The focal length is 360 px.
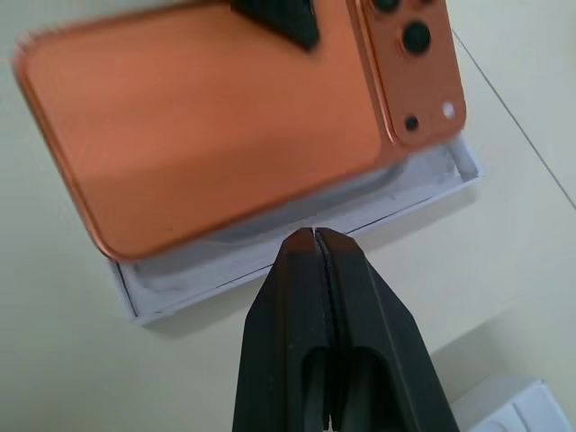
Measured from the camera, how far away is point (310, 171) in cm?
13.4

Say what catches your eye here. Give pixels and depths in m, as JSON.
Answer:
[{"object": "box wall", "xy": [226, 261], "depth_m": 0.155}]

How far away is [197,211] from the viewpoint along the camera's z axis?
12.3cm

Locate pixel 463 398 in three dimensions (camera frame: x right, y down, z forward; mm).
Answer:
(82, 83, 160)

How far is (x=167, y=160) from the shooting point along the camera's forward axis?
11.9 cm

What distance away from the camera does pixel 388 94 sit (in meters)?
0.140

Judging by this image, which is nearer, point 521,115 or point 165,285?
point 165,285

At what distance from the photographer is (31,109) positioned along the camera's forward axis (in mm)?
110

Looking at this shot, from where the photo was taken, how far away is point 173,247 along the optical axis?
0.124 metres

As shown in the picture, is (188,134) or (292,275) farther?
(188,134)

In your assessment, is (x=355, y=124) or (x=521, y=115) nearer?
(x=355, y=124)

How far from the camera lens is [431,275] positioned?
0.177 meters

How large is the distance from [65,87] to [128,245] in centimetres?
5.4

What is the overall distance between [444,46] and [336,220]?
3.44 inches

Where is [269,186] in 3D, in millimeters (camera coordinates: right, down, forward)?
(-5, -10, 129)

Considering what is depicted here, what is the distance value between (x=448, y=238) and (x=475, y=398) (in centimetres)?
7.6

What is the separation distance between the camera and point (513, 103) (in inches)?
9.33

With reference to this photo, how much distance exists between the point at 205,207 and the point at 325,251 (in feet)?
0.192
